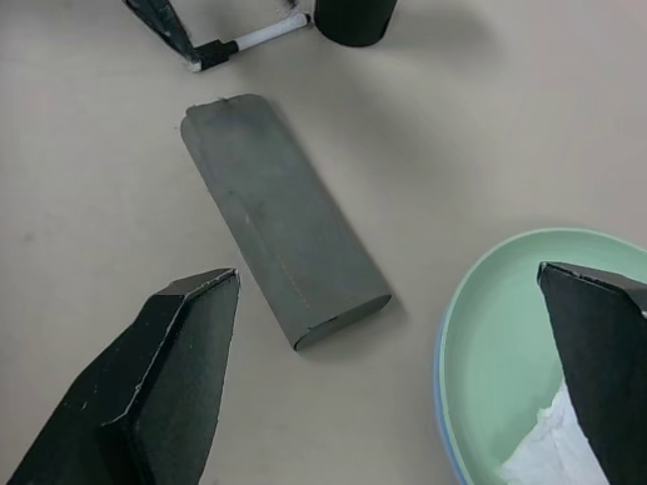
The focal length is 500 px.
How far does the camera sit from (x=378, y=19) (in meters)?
0.353

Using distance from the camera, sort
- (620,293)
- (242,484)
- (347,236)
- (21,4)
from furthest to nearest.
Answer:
(21,4)
(347,236)
(242,484)
(620,293)

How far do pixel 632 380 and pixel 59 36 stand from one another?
1.185 feet

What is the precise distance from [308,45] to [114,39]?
0.432 ft

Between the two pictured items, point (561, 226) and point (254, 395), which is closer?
point (254, 395)

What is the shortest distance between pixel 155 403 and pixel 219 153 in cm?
22.4

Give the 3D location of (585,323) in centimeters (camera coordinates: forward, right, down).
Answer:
(8.8, 4.7, 1.5)

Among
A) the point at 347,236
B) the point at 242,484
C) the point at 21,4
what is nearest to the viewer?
the point at 242,484

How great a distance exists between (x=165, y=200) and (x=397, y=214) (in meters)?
0.135

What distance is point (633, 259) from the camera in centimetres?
29.4

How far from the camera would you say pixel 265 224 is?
0.845 ft

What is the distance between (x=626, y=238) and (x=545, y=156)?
0.076 metres

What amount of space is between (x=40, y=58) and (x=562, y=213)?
350 millimetres

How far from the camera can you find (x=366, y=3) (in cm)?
34.0

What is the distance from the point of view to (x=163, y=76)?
1.036 feet

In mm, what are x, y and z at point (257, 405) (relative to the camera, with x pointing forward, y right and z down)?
(232, -31, 76)

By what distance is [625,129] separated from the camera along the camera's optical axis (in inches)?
14.67

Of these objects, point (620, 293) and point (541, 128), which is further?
point (541, 128)

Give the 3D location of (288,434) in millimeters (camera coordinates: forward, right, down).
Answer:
(228, -16, 88)

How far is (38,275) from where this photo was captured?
0.807 ft

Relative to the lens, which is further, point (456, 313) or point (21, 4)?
point (21, 4)

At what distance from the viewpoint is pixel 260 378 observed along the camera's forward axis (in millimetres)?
238

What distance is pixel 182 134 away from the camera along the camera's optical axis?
28.9cm
